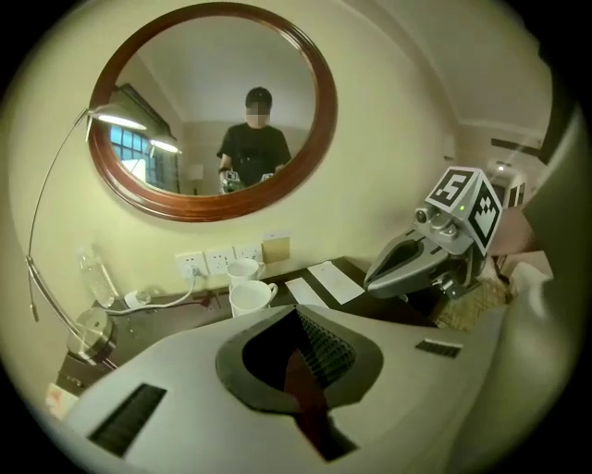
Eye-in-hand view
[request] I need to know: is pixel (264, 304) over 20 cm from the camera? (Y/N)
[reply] Y.
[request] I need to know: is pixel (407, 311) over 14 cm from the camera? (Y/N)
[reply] Y.
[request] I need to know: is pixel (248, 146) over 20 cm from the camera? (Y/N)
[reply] Y.
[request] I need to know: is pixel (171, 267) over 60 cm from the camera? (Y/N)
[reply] N.
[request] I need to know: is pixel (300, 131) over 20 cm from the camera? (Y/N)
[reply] Y.
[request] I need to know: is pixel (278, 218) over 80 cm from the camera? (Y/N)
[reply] N.
